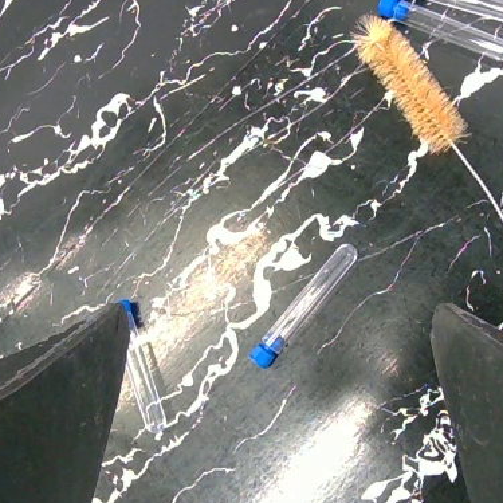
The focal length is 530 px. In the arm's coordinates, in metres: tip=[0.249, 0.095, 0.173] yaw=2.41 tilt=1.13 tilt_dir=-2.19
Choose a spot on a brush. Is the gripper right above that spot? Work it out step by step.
Brush: at (384, 50)
Spot straight below the gripper: (345, 347)
Error right in the image ≈ 0.033 m
Error up in the image ≈ 0.175 m
Image right, in the arm's axes = (cos(yaw), sin(yaw)) = (cos(2.41), sin(2.41)) = (-0.744, 0.668)
Image up, in the arm's axes = (-sin(yaw), cos(yaw)) = (-0.668, -0.744)
Move = error right × image right + error up × image up = 0.033 × (-0.744, 0.668) + 0.175 × (-0.668, -0.744) = (-0.141, -0.108) m
Goal = tip + move = (0.249, 0.095) + (-0.141, -0.108) = (0.108, -0.013) m
Length of the move = √((-0.141)² + (-0.108)²) = 0.178 m
Lined up (within 0.02 m)? 0.178 ≥ 0.02, so no
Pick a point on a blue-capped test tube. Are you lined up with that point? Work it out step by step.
Blue-capped test tube: at (322, 285)
Spot straight below the gripper: (345, 347)
Error right in the image ≈ -0.011 m
Error up in the image ≈ 0.036 m
Image right, in the arm's axes = (cos(yaw), sin(yaw)) = (cos(2.41), sin(2.41)) = (-0.744, 0.668)
Image up, in the arm's axes = (-sin(yaw), cos(yaw)) = (-0.668, -0.744)
Move = error right × image right + error up × image up = -0.011 × (-0.744, 0.668) + 0.036 × (-0.668, -0.744) = (-0.016, -0.034) m
Goal = tip + move = (0.249, 0.095) + (-0.016, -0.034) = (0.233, 0.061) m
Length of the move = √((-0.016)² + (-0.034)²) = 0.038 m
Lined up (within 0.02 m)? 0.038 ≥ 0.02, so no
